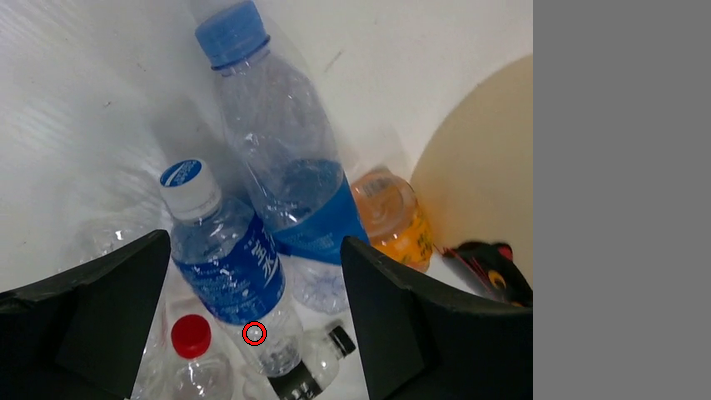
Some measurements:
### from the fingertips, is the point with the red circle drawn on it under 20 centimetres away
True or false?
true

